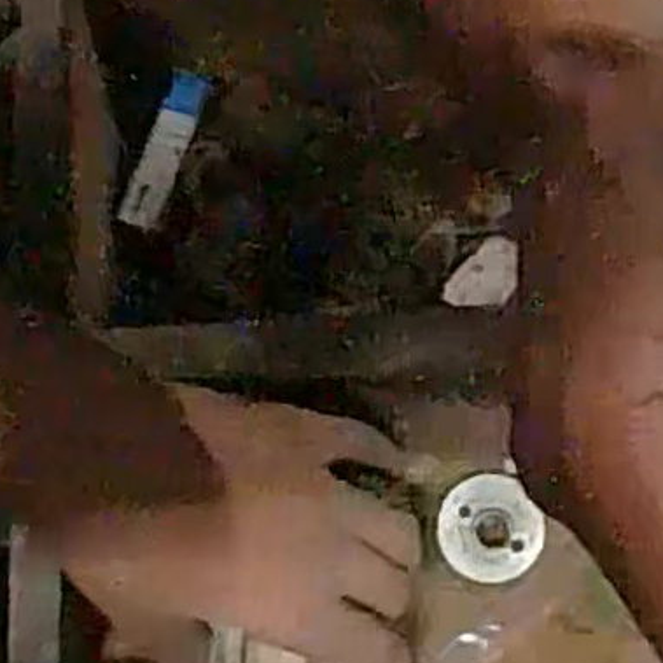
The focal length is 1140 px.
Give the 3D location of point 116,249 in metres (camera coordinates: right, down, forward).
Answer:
(-0.090, -0.035, 0.482)

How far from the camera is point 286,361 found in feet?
1.607

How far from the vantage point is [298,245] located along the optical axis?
1.604 ft

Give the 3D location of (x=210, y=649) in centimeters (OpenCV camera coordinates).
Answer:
(-4.5, 11.9, 45.1)

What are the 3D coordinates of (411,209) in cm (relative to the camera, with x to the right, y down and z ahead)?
(3.5, -5.3, 48.7)

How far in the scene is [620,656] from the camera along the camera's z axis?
468mm

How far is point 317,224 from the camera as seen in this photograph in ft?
1.607

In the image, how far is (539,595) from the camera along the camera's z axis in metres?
0.474

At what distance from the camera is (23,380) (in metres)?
0.481

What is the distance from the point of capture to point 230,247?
0.488 meters

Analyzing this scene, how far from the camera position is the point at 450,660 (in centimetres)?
47.0

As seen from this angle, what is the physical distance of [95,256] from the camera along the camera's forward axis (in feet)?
1.574
